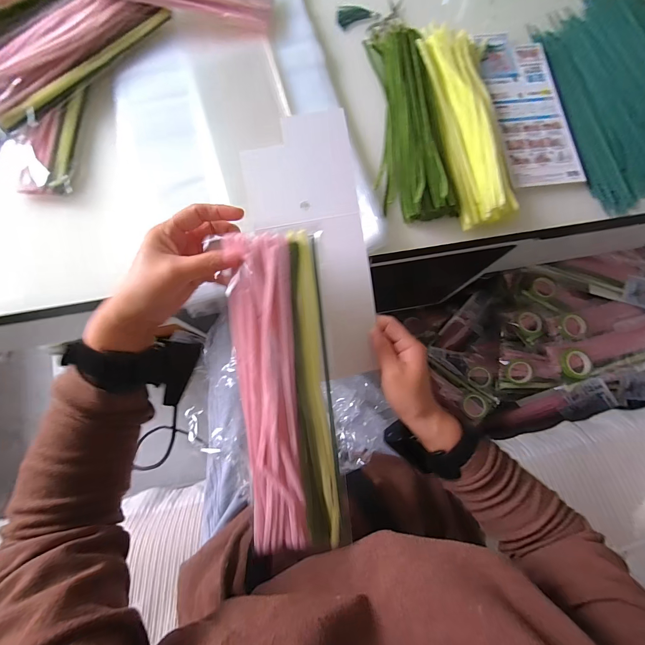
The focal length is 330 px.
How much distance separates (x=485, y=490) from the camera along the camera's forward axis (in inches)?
13.14

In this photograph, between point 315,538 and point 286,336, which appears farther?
point 315,538

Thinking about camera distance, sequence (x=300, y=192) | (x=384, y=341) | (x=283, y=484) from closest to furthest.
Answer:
(x=283, y=484), (x=384, y=341), (x=300, y=192)

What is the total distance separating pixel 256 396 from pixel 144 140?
0.420 m

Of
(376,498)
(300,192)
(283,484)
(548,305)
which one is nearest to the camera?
(283,484)

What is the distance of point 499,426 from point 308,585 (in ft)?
2.250

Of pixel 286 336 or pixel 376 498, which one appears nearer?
pixel 286 336

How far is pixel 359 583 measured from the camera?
295 mm

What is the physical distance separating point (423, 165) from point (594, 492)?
621 mm

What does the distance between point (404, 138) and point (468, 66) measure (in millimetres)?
159

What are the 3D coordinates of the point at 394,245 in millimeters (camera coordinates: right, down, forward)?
(101, -109, 458)

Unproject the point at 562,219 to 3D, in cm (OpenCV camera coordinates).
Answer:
(36.8, -15.8, 50.0)

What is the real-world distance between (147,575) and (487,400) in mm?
737

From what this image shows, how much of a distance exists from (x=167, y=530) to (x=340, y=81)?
791 mm

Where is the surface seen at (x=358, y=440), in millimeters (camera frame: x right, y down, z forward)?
(52, 173, 475)

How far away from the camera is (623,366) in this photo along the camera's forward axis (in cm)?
73.0

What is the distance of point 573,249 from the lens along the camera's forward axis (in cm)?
73.9

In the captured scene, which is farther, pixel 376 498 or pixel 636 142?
pixel 636 142

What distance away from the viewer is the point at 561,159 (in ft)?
1.589

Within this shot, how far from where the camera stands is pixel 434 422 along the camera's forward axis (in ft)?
1.070

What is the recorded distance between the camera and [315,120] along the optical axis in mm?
472

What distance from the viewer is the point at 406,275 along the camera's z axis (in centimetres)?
110.2

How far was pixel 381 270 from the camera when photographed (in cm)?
111.6
